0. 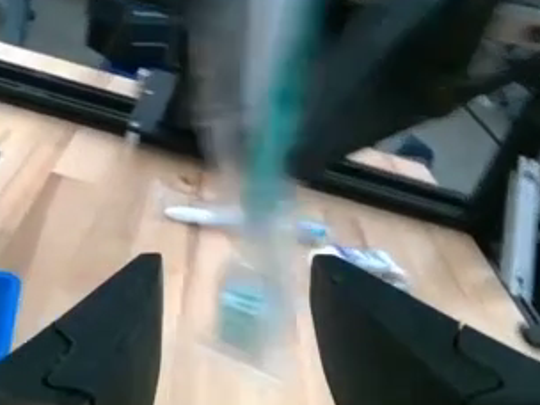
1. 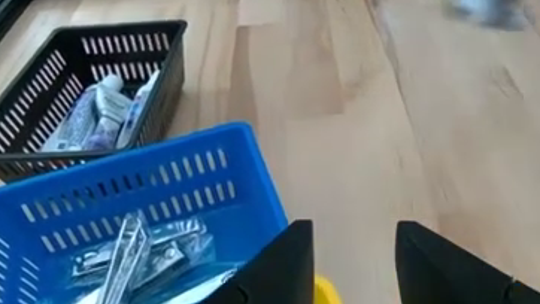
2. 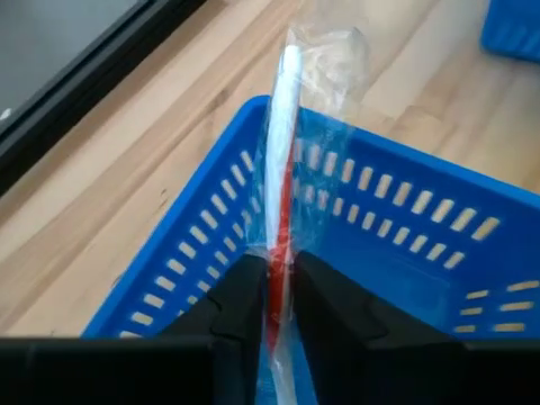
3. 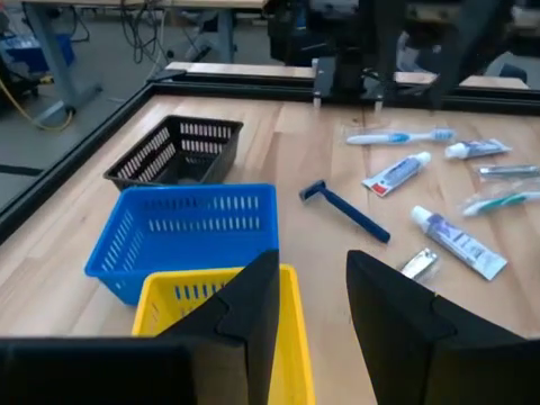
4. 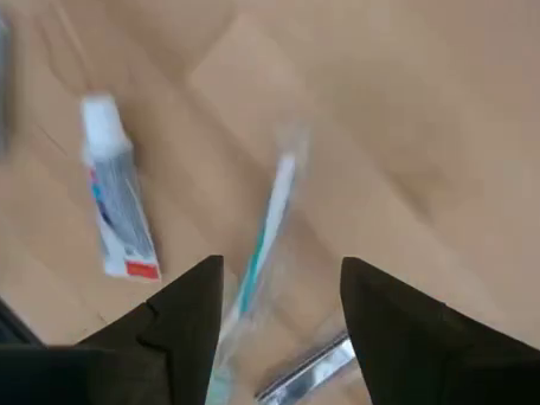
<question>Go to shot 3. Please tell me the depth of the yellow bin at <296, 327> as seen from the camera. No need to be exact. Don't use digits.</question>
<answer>ten inches</answer>
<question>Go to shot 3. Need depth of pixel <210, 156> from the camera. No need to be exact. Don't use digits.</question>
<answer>twenty inches</answer>
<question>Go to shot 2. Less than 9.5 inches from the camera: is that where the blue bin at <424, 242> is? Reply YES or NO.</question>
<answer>YES</answer>
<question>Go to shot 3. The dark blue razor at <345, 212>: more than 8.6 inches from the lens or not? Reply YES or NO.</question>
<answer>YES</answer>
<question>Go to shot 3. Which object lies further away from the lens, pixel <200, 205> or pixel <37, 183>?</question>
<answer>pixel <37, 183></answer>
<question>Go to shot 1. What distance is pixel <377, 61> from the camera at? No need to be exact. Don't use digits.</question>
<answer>sixteen inches</answer>
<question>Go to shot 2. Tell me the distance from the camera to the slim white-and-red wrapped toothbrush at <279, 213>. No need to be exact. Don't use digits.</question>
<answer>four inches</answer>
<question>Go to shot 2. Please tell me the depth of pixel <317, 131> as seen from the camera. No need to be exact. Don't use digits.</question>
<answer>five inches</answer>
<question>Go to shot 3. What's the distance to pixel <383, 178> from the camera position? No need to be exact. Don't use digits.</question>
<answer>eighteen inches</answer>
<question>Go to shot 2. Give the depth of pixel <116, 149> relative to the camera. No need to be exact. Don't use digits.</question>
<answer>eight inches</answer>
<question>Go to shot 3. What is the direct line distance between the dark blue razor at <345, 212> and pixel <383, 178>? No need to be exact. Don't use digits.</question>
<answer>three inches</answer>
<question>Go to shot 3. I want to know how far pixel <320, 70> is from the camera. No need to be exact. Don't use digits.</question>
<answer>twenty-seven inches</answer>
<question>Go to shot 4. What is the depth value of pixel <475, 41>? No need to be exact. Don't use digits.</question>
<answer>six inches</answer>
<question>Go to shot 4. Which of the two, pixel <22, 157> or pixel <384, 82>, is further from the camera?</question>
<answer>pixel <22, 157></answer>
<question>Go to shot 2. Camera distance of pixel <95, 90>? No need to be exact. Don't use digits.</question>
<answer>eight inches</answer>
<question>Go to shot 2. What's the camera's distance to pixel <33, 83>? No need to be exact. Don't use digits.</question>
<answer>fifty-five inches</answer>
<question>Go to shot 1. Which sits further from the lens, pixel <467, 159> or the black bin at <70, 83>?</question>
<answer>the black bin at <70, 83></answer>
